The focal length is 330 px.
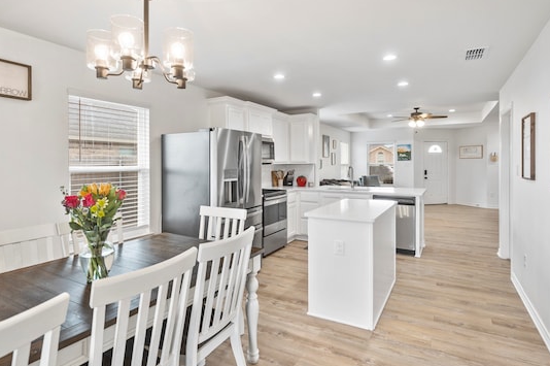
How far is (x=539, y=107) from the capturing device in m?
2.92

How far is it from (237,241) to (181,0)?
1.68m

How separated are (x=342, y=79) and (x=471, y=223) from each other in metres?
5.28

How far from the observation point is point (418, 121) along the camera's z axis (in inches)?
267

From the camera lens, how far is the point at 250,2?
2315 mm

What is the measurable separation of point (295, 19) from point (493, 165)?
9527 mm

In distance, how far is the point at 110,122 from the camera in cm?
346

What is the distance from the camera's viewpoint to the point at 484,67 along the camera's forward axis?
157 inches

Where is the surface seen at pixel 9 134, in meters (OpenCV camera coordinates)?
(-2.14, -0.39, 2.60)

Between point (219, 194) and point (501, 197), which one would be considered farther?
point (501, 197)

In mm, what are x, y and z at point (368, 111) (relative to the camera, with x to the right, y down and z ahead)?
(1996, -1524, 7365)

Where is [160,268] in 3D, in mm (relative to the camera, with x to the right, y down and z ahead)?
(-425, 316, 1195)

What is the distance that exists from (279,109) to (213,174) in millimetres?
3372

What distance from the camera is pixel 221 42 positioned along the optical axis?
3.03 m

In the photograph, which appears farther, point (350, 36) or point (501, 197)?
point (501, 197)

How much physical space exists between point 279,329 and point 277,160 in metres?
3.82

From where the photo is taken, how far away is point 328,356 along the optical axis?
2.34 metres

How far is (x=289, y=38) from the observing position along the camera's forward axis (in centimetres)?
297

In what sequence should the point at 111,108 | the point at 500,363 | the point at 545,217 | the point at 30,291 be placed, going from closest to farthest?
the point at 30,291
the point at 500,363
the point at 545,217
the point at 111,108

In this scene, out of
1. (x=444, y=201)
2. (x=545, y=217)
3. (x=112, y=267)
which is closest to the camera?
(x=112, y=267)

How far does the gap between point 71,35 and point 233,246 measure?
2.42 meters

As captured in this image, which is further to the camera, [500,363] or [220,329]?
[500,363]

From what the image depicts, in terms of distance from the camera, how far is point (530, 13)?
2600mm
